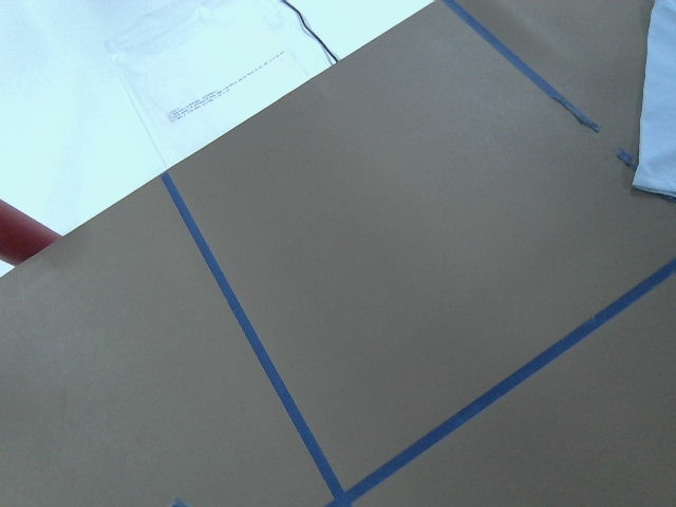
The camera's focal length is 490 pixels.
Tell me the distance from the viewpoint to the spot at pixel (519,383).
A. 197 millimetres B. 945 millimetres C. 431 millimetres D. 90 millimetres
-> C.
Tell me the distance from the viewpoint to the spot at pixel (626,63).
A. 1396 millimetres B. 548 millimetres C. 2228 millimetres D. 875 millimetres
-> B.
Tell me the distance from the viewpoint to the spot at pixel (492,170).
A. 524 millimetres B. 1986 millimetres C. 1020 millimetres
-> A.
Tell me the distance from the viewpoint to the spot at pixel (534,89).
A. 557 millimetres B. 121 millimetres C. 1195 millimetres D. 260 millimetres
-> A.
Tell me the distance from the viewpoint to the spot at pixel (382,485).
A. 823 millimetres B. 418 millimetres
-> B.
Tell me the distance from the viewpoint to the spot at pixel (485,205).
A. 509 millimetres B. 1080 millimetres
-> A.
